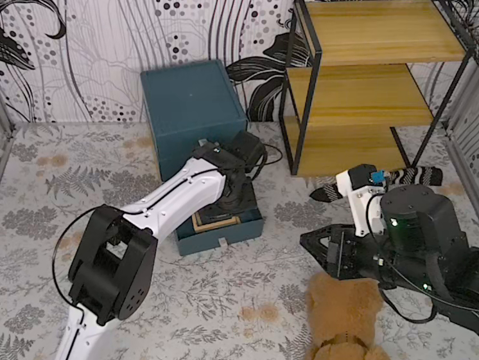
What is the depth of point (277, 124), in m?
1.24
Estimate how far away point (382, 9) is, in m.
1.01
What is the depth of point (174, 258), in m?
0.99
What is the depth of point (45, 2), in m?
1.00
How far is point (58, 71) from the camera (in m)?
1.15
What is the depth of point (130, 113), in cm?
124.1
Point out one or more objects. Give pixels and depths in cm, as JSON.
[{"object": "wooden black-framed shelf rack", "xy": [341, 106], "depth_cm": 101.6}]
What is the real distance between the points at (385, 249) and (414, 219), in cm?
8.4
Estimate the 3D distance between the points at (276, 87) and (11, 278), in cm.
75.7
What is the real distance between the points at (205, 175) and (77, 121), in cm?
68.5
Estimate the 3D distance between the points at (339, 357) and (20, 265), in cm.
65.3
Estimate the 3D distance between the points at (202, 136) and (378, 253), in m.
0.47
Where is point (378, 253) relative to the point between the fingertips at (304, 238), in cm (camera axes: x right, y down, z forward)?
6.3, -0.1, -12.3
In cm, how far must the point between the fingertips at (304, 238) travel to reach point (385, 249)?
14.5
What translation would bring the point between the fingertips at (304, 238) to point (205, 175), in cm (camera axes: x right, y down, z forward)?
-14.5, -9.3, 0.6
